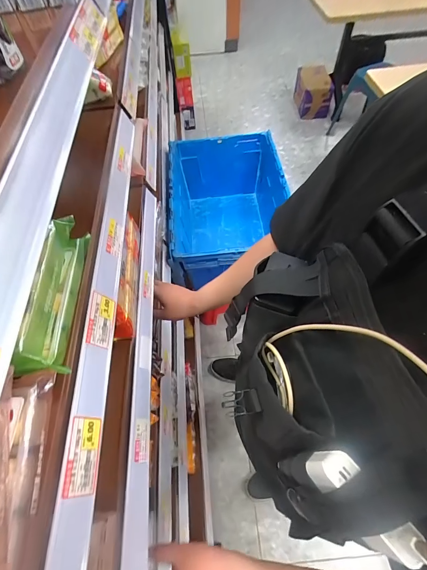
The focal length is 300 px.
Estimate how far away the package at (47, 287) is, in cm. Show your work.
Edges: (64, 216), (40, 371)
Real size ≈ 17.1 cm
Apparent size = √((64 - 40)² + (371 - 216)²) = 157 px
Distance from the camera = focal length × real size / apparent size = 300 × 17.1 / 157 = 32.7 cm
